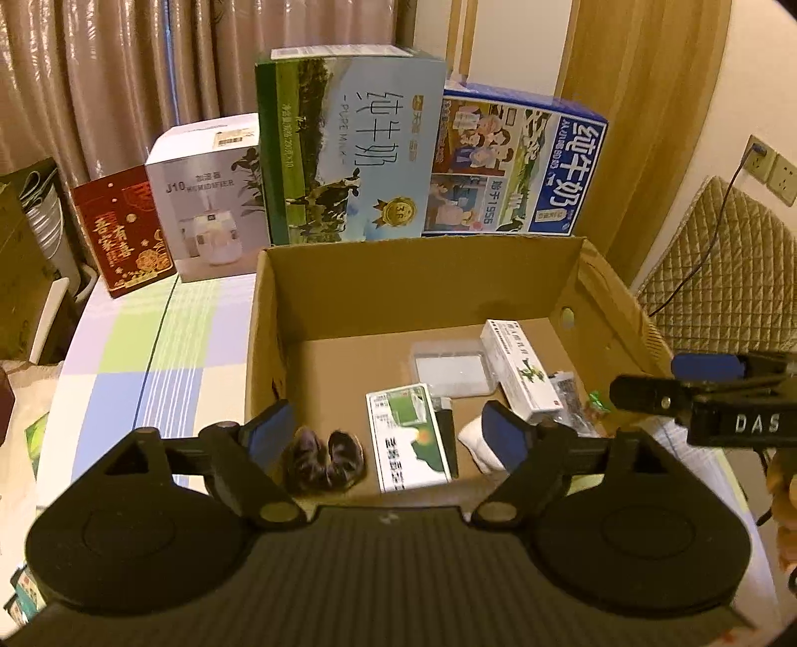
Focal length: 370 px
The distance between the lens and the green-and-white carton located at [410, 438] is 29.1 cm.
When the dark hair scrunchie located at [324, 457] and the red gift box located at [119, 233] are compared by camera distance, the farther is the red gift box.
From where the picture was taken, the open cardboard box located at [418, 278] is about 35.4 cm away.
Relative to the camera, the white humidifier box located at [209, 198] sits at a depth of 36.8 cm.
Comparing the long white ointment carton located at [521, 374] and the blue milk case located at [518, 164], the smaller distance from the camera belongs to the long white ointment carton.
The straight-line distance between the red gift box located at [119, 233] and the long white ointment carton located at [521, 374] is 48.4 cm.
